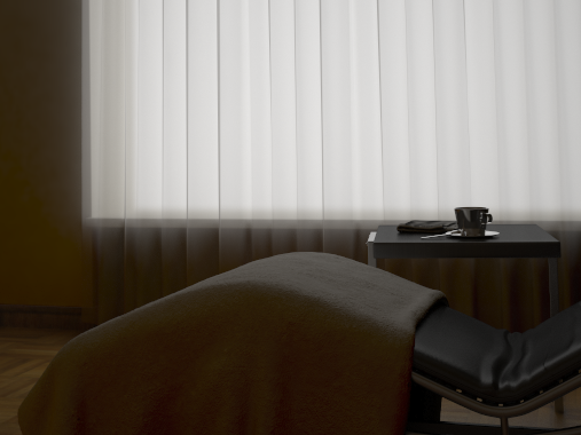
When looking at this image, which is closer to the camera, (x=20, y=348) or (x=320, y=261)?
(x=320, y=261)

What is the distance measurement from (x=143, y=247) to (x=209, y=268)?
285 millimetres

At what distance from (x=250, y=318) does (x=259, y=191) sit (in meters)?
1.93

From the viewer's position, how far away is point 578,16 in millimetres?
3711

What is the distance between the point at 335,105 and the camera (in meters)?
3.95

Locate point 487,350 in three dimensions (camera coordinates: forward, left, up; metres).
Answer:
(2.32, -0.43, -0.29)

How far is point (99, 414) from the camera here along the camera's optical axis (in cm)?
227

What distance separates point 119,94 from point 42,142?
45cm

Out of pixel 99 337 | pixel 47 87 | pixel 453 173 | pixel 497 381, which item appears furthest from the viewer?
pixel 47 87

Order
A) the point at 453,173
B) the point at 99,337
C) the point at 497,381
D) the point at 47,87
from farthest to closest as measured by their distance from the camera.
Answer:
the point at 47,87, the point at 453,173, the point at 99,337, the point at 497,381

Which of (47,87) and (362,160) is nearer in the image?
(362,160)

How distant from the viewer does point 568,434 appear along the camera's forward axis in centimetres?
203

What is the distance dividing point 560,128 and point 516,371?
1.75m

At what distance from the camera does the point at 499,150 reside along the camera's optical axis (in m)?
3.78

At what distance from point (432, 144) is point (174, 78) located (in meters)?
1.09

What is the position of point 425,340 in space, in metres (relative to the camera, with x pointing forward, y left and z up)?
(2.21, -0.28, -0.25)

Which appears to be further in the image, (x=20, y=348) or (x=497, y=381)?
(x=20, y=348)

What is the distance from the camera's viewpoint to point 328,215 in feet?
13.0

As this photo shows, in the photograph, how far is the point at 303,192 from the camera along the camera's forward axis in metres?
4.00

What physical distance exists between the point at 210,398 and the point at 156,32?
91.0 inches

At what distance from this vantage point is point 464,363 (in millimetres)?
2150

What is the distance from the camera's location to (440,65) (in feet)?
12.5

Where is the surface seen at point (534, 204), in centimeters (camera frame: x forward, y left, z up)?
(377, -89, 5)
